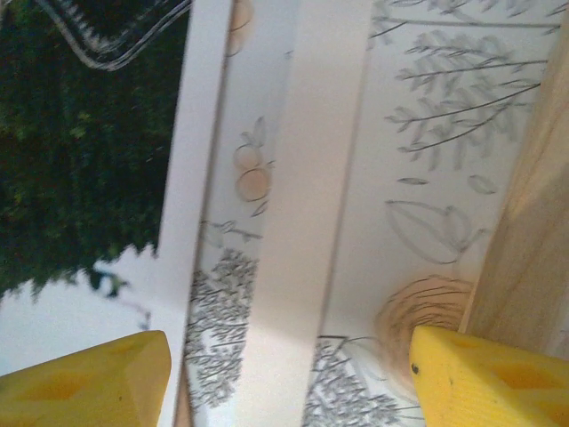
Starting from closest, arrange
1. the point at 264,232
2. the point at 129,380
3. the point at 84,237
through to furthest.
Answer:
the point at 129,380, the point at 264,232, the point at 84,237

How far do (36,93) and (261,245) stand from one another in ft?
0.400

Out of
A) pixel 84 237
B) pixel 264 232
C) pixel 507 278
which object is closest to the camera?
pixel 507 278

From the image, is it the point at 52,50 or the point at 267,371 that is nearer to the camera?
the point at 267,371

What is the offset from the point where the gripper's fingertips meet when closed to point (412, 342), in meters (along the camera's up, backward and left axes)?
(0.000, -0.001, -0.033)

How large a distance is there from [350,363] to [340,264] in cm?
3.2

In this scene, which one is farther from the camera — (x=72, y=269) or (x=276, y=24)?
(x=72, y=269)

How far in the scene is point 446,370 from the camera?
0.076 meters

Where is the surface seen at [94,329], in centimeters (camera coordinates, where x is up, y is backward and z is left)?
(-4.8, -14.1, 7.9)

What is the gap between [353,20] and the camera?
109mm

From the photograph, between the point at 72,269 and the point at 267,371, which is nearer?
the point at 267,371

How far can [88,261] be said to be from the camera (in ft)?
0.465

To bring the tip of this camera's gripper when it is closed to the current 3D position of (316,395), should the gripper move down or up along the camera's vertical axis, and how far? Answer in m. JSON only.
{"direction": "down", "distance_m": 0.025}

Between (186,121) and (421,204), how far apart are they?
8.6 cm

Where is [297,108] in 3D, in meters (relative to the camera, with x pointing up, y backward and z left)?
(0.035, -0.115, -0.003)

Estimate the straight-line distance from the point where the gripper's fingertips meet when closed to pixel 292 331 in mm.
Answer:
24

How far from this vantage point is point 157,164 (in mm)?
131

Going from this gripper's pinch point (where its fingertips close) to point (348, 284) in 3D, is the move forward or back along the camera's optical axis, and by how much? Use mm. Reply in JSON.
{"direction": "forward", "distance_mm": 18}

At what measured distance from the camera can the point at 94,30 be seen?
139mm

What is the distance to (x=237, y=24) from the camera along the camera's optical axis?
12.1 cm

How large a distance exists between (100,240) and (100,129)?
4.5cm

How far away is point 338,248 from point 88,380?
74 millimetres

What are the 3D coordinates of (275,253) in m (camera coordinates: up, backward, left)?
(-0.014, -0.119, 0.004)

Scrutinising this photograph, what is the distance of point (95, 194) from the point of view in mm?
140

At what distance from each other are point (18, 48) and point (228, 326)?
153mm

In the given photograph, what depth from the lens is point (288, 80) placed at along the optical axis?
0.381 ft

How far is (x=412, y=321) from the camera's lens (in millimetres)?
105
